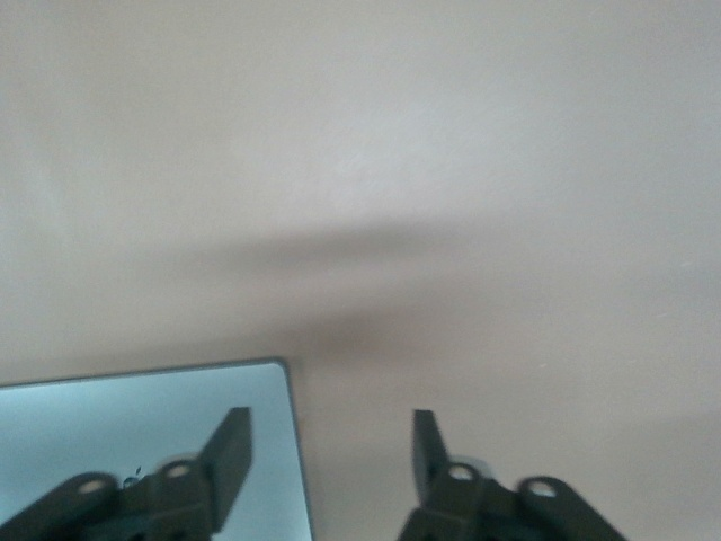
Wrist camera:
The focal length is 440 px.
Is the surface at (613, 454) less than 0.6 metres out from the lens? Yes
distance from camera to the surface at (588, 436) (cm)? 39.9 centimetres
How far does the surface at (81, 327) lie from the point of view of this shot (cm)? 38.8 centimetres
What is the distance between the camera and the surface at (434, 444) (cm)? 12.9 centimetres
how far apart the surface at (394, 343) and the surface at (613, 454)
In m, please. 0.231 metres
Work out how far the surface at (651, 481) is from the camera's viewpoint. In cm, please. 40.5 centimetres
